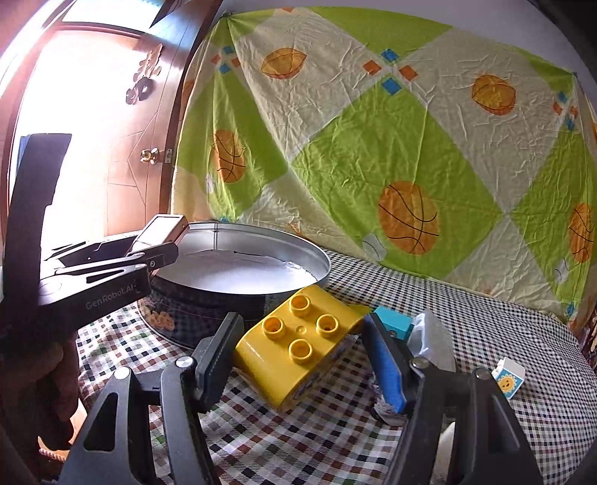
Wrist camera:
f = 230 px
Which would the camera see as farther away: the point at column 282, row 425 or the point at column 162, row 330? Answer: the point at column 162, row 330
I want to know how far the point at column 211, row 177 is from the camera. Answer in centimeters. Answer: 64.4 centimeters
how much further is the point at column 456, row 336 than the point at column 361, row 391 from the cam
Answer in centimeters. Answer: 9.7 centimeters
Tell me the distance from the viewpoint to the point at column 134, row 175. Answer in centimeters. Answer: 76.4 centimeters
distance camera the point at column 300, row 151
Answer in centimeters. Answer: 52.4 centimeters
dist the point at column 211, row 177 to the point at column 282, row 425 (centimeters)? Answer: 68.4 centimeters
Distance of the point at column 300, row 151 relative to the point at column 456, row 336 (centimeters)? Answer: 51.3 centimeters
